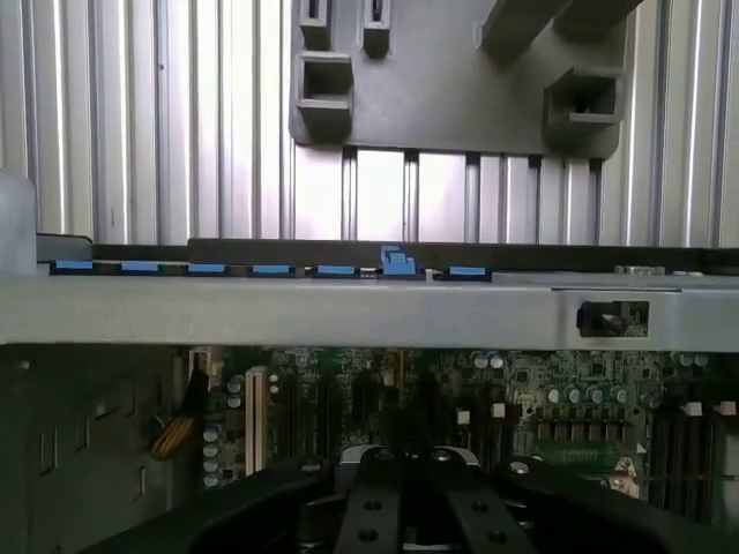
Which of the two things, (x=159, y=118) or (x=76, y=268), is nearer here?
(x=76, y=268)

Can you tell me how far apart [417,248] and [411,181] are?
46 millimetres

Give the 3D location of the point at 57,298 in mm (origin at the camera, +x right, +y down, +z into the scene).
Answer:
(-82, 4, 118)

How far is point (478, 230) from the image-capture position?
289 mm

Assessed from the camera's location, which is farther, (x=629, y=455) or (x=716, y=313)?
(x=629, y=455)

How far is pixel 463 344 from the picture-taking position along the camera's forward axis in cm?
12.0

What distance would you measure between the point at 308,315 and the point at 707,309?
107 mm

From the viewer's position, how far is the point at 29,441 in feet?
0.469

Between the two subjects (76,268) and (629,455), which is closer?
(76,268)

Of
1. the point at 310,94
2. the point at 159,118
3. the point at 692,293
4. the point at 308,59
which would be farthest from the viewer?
the point at 159,118

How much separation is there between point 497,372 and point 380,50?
0.207 meters

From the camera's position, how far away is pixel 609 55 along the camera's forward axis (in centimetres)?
27.8

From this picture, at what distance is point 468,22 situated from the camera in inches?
10.81

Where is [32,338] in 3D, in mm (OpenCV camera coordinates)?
(-89, 15, 118)

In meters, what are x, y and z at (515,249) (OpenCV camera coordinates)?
(0.087, -0.019, 0.273)

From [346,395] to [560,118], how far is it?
0.204m

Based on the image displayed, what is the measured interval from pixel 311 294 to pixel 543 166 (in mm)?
223

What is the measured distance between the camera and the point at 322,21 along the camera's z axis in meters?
0.251

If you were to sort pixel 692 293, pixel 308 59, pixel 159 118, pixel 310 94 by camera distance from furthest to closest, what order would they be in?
1. pixel 159 118
2. pixel 310 94
3. pixel 308 59
4. pixel 692 293

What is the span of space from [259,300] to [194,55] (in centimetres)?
22.9

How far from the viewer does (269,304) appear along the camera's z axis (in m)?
0.119

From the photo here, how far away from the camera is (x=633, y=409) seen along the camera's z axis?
0.277 m

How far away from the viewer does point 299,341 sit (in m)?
0.120
